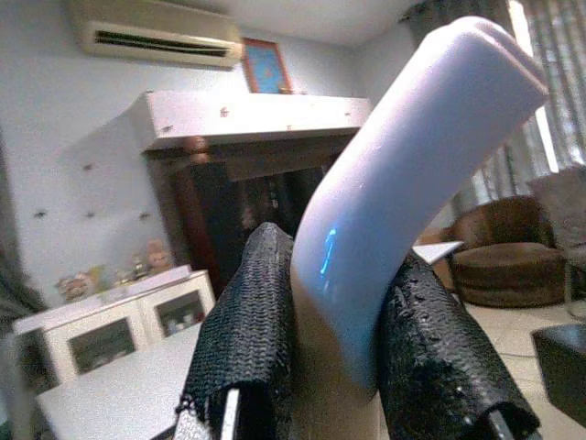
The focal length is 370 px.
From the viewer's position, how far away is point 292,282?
7.1 centimetres

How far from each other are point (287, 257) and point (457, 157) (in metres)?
0.038

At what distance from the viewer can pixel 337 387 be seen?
7.1 centimetres

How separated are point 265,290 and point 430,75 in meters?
0.048

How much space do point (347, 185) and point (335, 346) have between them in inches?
1.16

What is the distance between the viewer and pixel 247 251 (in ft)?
0.264

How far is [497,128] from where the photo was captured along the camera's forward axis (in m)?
0.067

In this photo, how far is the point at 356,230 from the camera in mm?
65

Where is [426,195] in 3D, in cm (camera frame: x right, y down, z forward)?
(2.4, -0.4, 6.7)

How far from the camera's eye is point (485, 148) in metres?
0.068

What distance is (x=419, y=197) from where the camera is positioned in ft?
0.219

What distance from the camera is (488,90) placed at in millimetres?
64

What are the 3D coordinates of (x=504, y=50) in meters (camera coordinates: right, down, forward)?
(0.037, -0.029, 0.064)

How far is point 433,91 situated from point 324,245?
0.033 m

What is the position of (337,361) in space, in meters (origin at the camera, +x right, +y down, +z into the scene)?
(0.008, 0.027, 0.069)

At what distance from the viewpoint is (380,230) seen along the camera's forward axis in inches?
2.58

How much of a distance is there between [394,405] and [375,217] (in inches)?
1.22

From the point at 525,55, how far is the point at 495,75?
11 millimetres
